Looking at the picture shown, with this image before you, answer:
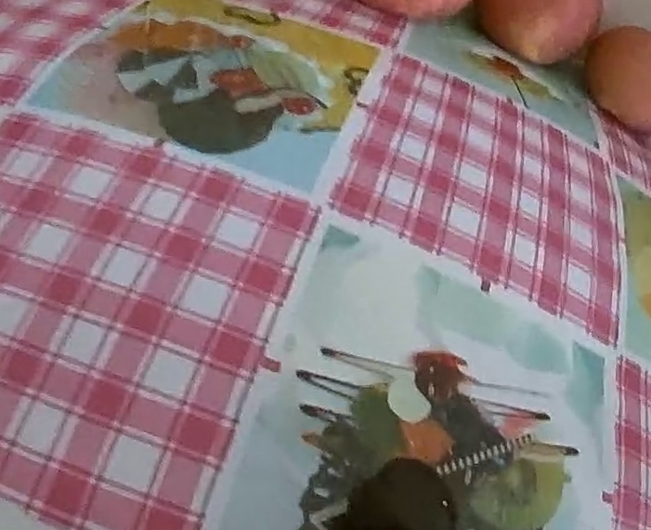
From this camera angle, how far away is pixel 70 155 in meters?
0.179

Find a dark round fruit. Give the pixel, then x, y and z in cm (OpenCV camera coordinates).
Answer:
(407, 510), at (1.9, 5.6, 12.2)

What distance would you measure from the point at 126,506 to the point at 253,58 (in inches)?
7.24

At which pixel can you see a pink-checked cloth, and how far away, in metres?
[72,310], 0.148 metres

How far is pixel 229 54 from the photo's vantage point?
230 mm

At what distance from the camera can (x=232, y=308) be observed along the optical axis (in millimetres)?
162

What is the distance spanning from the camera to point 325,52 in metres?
0.251

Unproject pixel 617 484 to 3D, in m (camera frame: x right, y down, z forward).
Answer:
(0.100, 0.068, 0.164)

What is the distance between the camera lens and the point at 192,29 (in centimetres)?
23.7

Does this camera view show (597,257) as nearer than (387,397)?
No

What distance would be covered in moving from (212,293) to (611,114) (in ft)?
0.922

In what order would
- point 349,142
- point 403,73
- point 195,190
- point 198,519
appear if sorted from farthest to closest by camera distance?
1. point 403,73
2. point 349,142
3. point 195,190
4. point 198,519

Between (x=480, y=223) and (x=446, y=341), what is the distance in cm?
5.7

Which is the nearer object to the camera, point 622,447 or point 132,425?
point 132,425

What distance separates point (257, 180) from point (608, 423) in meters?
0.147

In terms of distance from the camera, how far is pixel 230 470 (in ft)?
0.440

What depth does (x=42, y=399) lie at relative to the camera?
0.131 metres

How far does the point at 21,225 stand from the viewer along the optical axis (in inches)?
6.28

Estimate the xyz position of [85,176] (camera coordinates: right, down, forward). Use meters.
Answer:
(-0.077, -0.033, 0.176)
